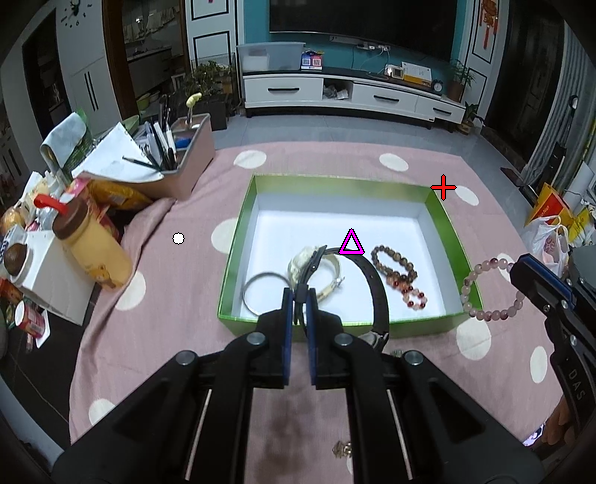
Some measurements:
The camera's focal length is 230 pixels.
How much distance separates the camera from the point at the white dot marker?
Roughly 324 mm.
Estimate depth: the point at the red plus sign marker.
The depth is 427 mm.
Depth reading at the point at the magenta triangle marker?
324 mm from the camera.
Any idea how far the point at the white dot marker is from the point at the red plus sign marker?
Around 532 mm, point to point.
